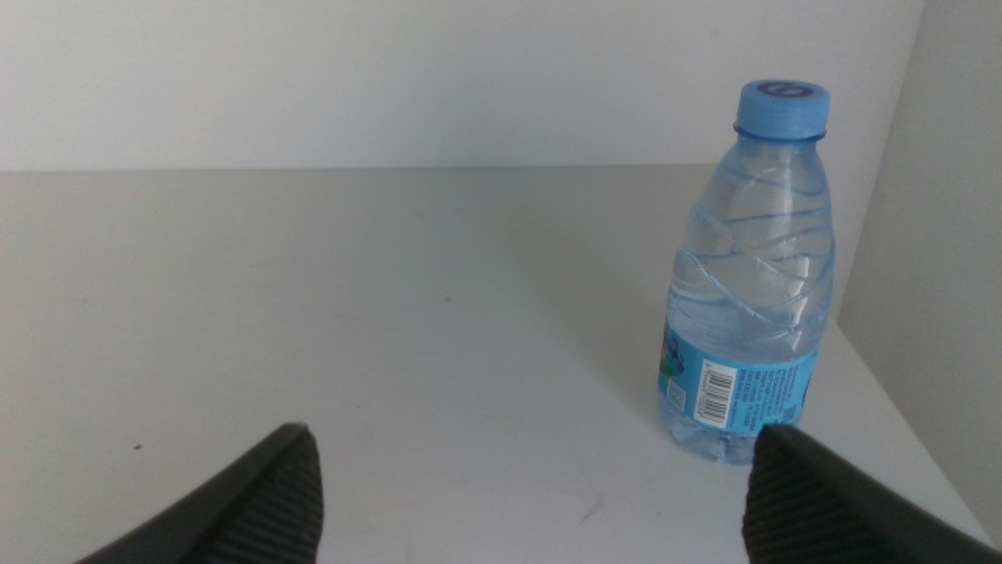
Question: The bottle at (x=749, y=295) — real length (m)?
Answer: 0.163

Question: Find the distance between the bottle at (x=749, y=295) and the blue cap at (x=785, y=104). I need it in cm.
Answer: 7.2

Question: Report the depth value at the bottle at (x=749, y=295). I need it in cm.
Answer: 27.2

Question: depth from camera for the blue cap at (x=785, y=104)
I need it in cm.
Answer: 24.4

